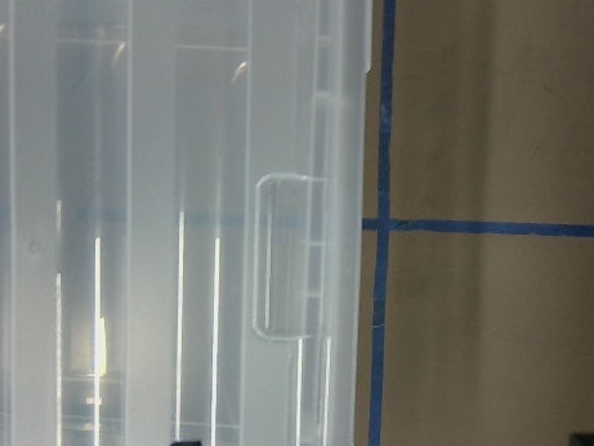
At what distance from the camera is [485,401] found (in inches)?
19.19

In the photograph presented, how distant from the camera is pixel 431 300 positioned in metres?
0.486

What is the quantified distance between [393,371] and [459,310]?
0.245ft

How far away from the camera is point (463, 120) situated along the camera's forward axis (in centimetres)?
47.7

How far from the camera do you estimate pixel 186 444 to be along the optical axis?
0.144 meters

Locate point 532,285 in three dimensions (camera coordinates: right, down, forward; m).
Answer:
(0.194, 0.051, 0.480)

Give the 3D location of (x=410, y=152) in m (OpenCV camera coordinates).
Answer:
(0.092, -0.057, 0.481)

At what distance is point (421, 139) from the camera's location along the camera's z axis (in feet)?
1.574

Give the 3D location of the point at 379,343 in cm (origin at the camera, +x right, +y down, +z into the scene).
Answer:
(6.8, 10.0, 49.0)

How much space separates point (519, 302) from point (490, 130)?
0.468 feet

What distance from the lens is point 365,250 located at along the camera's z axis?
0.488 m

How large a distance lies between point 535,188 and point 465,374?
163 mm

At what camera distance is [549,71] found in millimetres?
471

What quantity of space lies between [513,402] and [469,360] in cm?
5.2

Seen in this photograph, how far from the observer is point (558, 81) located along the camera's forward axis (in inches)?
18.54

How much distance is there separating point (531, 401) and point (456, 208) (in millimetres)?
174

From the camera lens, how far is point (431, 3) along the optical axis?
47.4 centimetres

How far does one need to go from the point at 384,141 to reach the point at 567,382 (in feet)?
0.824
